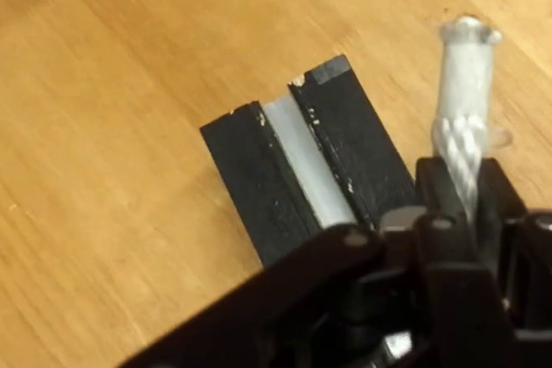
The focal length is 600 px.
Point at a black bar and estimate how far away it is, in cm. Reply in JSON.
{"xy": [362, 144], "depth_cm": 23.9}
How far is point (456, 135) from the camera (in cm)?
16.7
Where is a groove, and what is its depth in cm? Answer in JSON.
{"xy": [311, 165], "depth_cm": 24.1}
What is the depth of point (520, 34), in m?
0.313
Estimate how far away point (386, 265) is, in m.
0.121
